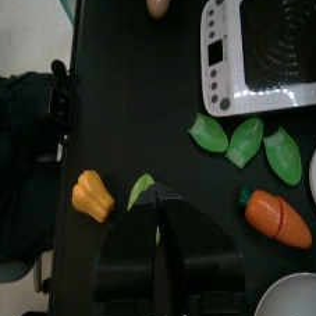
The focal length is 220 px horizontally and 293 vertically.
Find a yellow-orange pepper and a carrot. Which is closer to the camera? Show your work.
Yellow-orange pepper: at (92, 194), depth ≈ 32.1 cm
Carrot: at (277, 219), depth ≈ 23.8 cm
Depths: 23.8 < 32.1
Answer: carrot
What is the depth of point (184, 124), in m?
0.333
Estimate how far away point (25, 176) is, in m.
0.535
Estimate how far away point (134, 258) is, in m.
0.073
